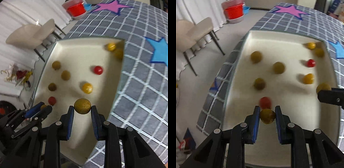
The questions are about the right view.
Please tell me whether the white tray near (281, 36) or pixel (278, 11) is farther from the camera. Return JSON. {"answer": "pixel (278, 11)"}
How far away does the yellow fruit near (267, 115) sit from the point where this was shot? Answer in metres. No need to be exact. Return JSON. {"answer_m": 0.11}
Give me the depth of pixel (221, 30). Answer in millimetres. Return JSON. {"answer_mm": 1219}
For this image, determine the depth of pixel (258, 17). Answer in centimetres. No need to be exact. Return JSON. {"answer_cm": 126}
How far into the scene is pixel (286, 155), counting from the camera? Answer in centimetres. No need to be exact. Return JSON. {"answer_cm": 11}
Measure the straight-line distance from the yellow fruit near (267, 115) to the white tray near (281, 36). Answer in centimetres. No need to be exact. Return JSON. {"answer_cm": 20}
